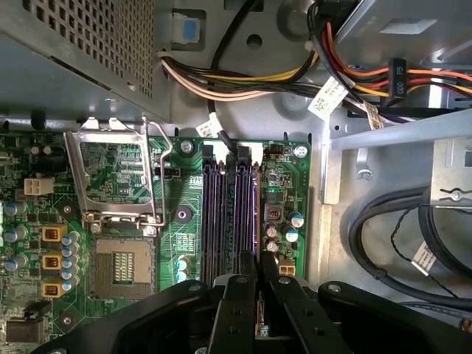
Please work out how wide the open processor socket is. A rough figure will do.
Around 4 cm
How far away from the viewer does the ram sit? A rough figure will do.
Around 17 cm
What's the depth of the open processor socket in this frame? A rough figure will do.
Around 19 cm
